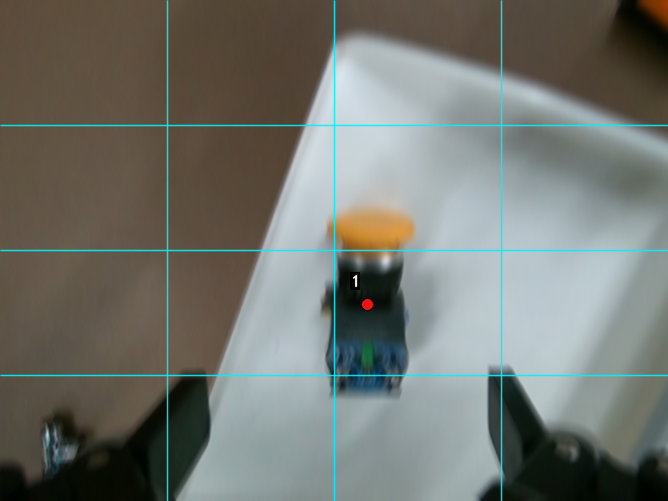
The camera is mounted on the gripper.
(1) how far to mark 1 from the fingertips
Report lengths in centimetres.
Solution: ~11 centimeters
